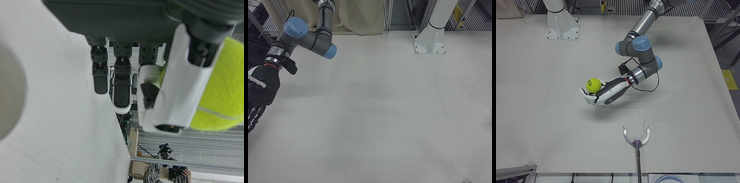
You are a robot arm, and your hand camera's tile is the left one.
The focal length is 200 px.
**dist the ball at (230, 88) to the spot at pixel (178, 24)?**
About 5.6 cm.

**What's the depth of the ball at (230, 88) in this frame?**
About 11.8 cm.

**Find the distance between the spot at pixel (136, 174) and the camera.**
About 167.6 cm.

